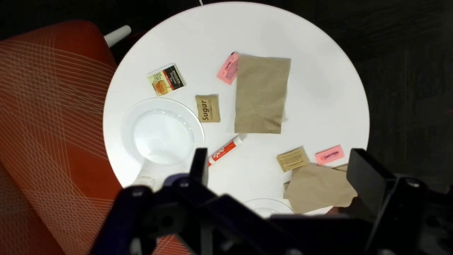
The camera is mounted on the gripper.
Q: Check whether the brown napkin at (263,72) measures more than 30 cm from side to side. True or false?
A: False
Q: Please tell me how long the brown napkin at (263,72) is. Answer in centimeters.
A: 16.5
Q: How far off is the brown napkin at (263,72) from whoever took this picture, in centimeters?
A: 54.5
